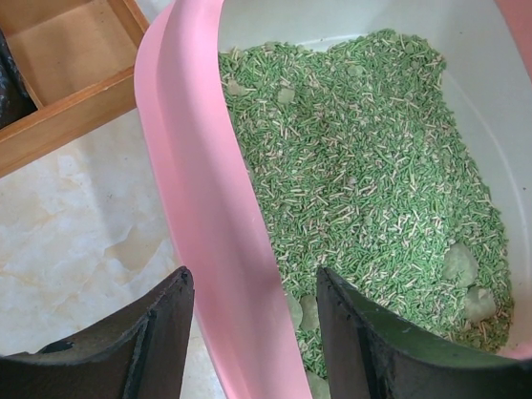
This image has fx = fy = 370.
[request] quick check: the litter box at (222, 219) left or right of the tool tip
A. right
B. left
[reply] B
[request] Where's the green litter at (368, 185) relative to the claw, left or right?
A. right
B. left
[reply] A
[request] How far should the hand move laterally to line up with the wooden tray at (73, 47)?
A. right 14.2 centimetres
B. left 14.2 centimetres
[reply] B
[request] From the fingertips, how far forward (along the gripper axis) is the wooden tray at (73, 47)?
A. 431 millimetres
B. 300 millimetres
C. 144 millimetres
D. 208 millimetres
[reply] D
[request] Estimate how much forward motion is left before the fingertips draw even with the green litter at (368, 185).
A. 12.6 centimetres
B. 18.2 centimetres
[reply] A
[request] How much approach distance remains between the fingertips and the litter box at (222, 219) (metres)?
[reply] 0.022 metres
